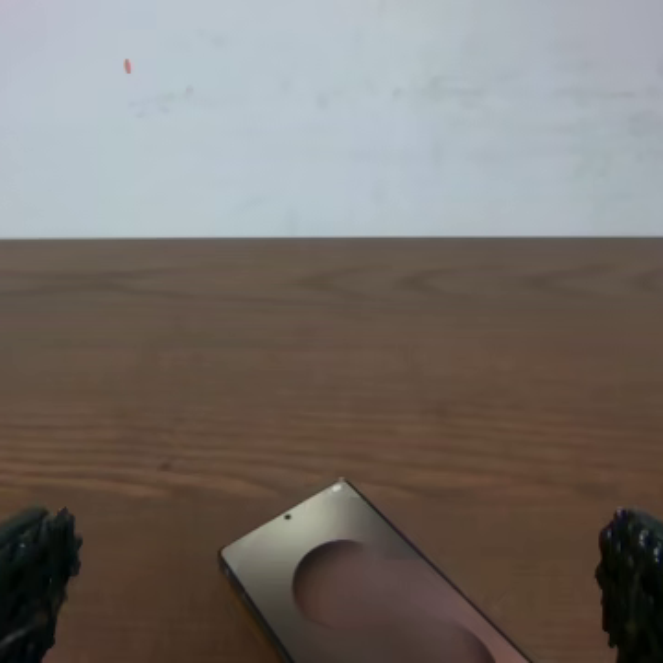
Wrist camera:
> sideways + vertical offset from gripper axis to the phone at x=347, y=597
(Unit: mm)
right by 4 / down by 147
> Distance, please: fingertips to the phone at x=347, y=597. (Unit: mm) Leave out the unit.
186
